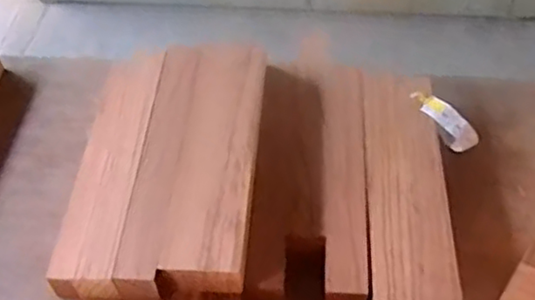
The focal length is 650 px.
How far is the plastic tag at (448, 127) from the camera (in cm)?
89.5
